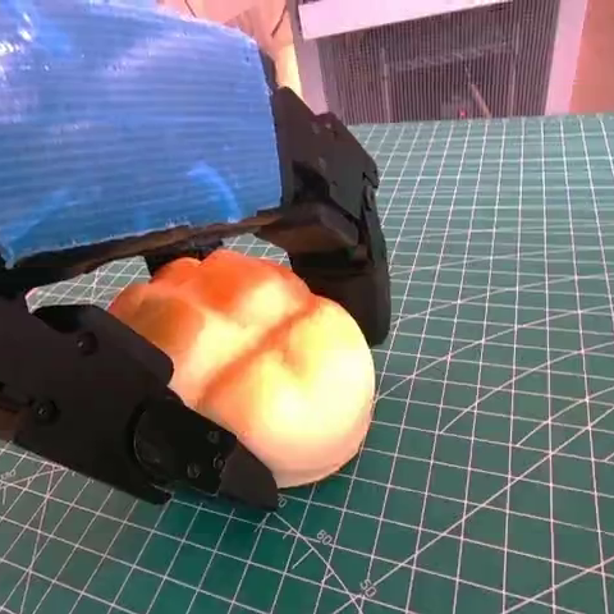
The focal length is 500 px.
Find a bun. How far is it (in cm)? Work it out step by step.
Position in the image: (251, 363)
Opposite edges: (165, 266), (362, 443)
Size in the image = √((362 − 165)² + (443 − 266)²) = 265 px
Physical size ≈ 7.1 cm
Distance from the camera = focal length × physical size ÷ size in the image = 500 × 7.1 ÷ 265 = 13.4 cm
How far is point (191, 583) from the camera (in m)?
0.124
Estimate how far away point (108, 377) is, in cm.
8.4
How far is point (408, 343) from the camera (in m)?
0.171
